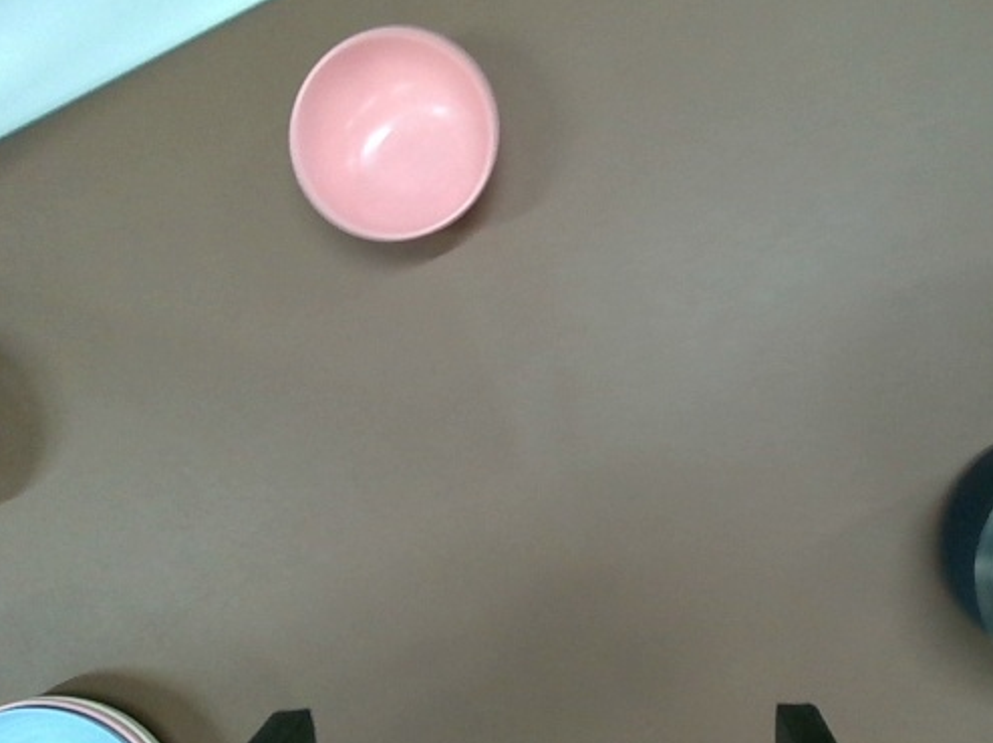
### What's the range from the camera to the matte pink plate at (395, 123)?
I'd say 537 mm.

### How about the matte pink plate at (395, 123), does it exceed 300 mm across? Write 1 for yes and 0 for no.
0

